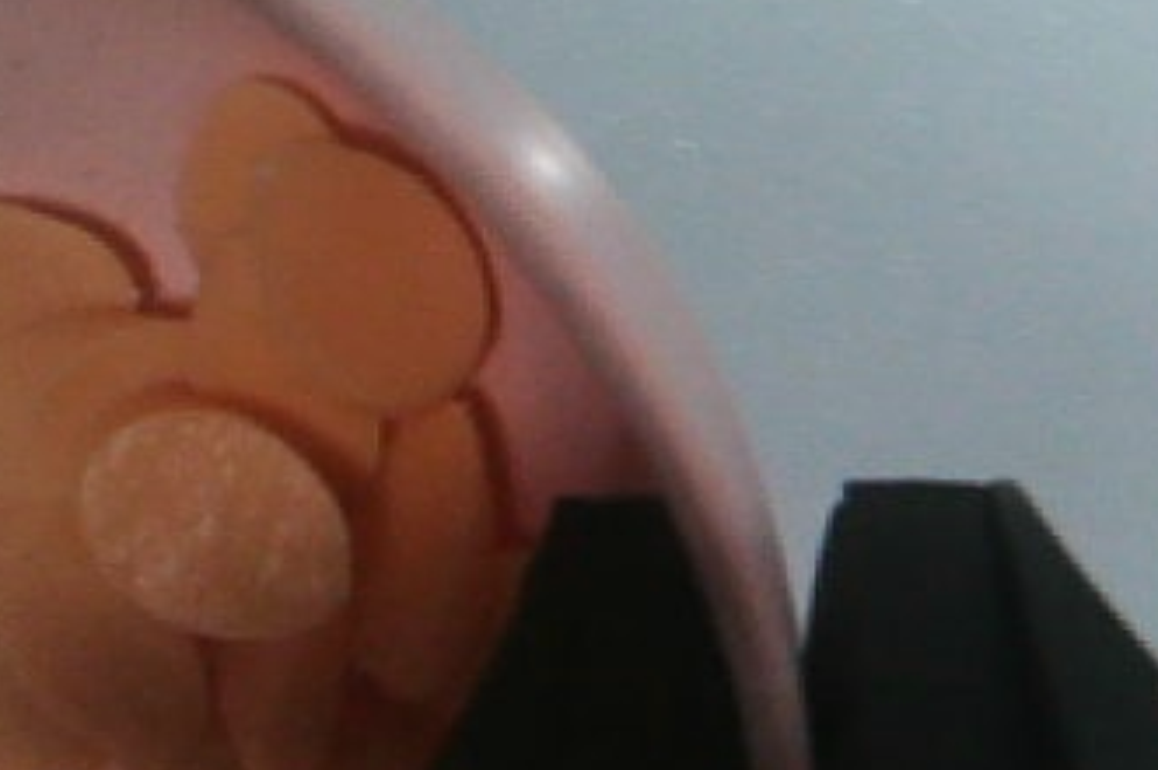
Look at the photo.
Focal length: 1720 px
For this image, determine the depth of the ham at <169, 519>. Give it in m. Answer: 0.140 metres
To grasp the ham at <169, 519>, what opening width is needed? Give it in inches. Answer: 0.8 inches
